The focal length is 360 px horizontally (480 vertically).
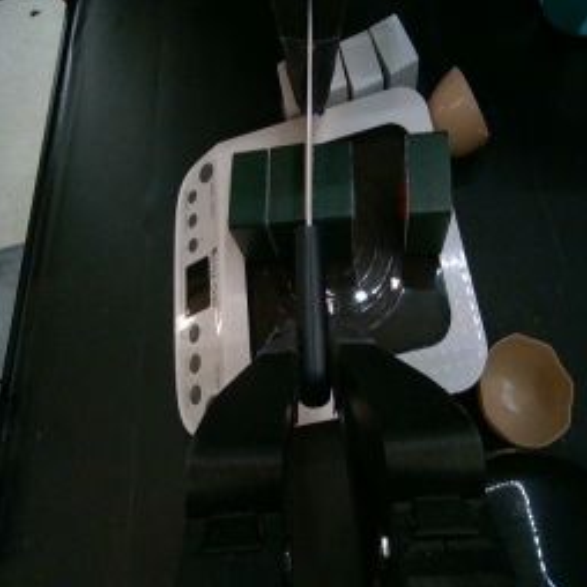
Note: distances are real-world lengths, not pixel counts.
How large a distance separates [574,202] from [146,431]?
0.317m

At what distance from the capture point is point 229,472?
0.235 ft

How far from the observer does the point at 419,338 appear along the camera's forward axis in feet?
0.686

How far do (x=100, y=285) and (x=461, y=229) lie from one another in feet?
0.933

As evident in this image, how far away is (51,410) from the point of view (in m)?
0.276

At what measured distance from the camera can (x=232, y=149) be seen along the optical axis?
0.271 meters

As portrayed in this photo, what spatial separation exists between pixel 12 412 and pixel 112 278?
0.108 metres

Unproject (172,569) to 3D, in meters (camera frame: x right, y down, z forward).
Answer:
(-0.076, 0.130, 0.225)

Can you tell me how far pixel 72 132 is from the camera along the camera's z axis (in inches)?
14.35

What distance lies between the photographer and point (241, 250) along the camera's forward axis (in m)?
0.234

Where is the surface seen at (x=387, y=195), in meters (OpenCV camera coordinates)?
(0.062, -0.049, 0.239)

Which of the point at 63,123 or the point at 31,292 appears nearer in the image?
the point at 31,292

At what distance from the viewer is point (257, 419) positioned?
8.1 cm

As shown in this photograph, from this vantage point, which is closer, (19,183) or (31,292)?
(31,292)

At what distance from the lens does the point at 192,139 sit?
0.327m

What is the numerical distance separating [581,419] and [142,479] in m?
0.274

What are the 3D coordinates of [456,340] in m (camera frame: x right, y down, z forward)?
(0.092, 0.020, 0.204)

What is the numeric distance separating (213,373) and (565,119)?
0.284m

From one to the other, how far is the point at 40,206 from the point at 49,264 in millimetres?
55

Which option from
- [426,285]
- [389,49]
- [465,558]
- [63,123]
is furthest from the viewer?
[63,123]

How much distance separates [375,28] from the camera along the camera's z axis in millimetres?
273

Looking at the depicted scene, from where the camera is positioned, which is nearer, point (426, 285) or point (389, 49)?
point (426, 285)

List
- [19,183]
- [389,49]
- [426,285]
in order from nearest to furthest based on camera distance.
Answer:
[426,285]
[389,49]
[19,183]
